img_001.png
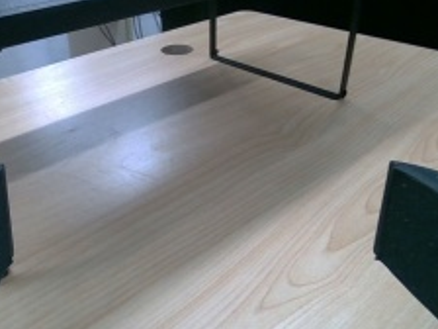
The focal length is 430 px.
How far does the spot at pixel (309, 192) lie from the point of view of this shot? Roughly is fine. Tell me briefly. Its depth is about 400 mm.
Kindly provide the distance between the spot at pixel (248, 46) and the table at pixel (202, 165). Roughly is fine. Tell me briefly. I'd say 395 mm.
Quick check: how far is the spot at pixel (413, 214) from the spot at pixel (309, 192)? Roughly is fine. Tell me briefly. About 308 mm apart.
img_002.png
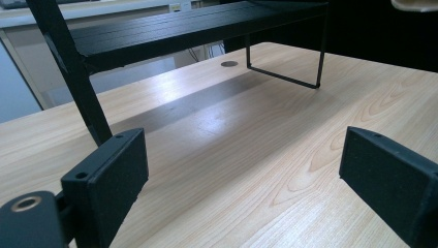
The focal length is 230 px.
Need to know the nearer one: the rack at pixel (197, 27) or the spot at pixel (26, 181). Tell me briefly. Closer: the rack at pixel (197, 27)
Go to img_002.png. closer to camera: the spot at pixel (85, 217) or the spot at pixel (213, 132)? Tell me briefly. The spot at pixel (85, 217) is nearer the lens.
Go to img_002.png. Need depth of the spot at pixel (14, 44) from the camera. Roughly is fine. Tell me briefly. The camera is 1299 mm from the spot at pixel (14, 44).
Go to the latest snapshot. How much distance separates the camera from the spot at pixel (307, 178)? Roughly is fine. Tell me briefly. Estimated at 299 mm.
